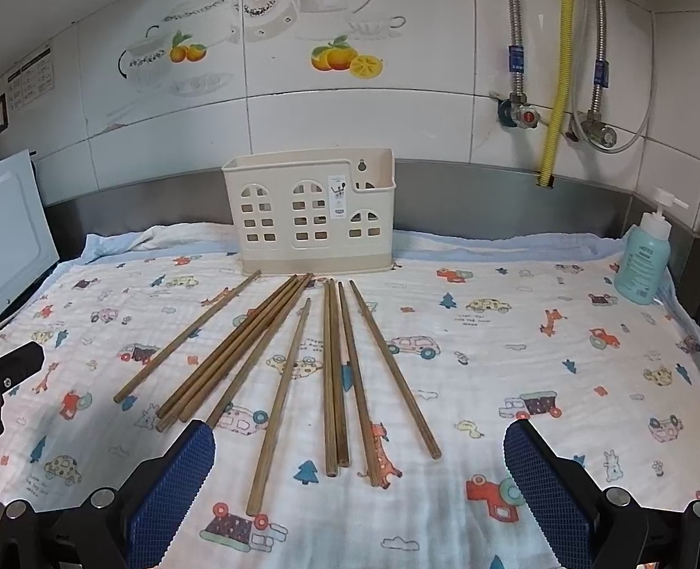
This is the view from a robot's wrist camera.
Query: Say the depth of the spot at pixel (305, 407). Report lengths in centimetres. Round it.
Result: The spot at pixel (305, 407) sits about 26 cm away.
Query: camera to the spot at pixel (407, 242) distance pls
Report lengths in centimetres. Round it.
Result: It's about 50 cm away.
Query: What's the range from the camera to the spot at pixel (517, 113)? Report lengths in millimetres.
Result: 393 mm from the camera.
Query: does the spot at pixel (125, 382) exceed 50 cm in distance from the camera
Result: Nope
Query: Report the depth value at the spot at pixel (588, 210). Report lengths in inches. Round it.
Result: Approximately 19 in.
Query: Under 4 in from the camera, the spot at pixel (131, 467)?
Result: Nope
